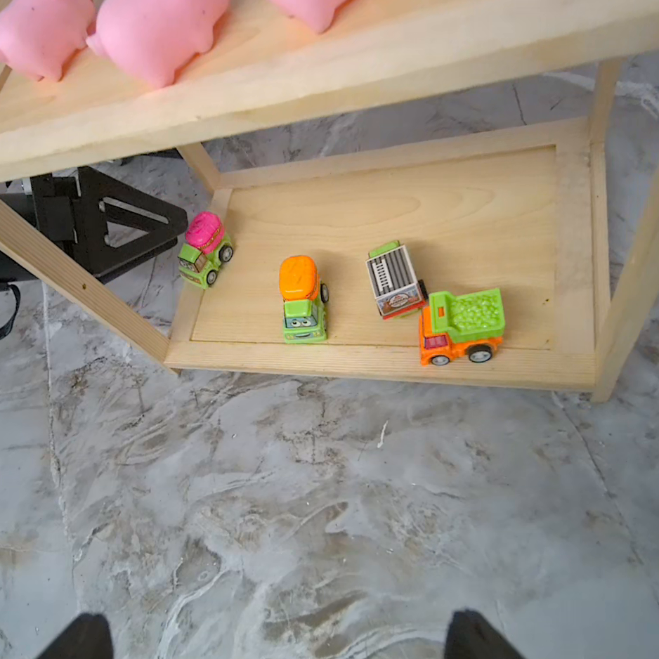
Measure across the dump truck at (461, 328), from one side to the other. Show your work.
Actual size ≈ 3.2 cm
Edges: (460, 296), (463, 356)
Apparent size = √((463 − 460)² + (356 − 296)²) = 60 px
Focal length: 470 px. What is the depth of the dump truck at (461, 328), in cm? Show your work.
Depth = focal length × actual size ÷ apparent size = 470 × 3.2 ÷ 60 = 25.1 cm
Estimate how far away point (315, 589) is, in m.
0.286
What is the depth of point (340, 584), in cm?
28.2
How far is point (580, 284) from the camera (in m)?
0.271
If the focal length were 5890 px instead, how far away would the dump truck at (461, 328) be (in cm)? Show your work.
Depth = focal length × actual size ÷ apparent size = 5890 × 3.2 ÷ 60 = 314.1 cm
